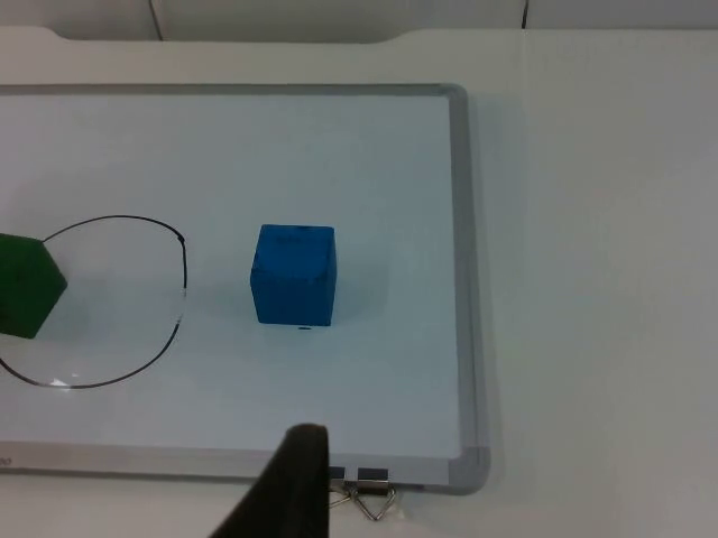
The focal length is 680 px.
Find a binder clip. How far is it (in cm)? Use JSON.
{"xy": [366, 493], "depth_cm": 40.4}
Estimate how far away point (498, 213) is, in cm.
54.8
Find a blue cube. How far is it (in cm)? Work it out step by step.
Location: (294, 275)
Endpoints: (291, 324), (295, 225)
Apparent size = √((295 − 291)² + (324 − 225)²) = 99 px
Actual size ≈ 6.8 cm
Distance from the camera = focal length × actual size / apparent size = 680 × 6.8 / 99 = 46.7 cm
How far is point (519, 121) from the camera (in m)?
0.622
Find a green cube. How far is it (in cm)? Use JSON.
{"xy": [25, 287], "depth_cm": 44.9}
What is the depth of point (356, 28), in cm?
75.1
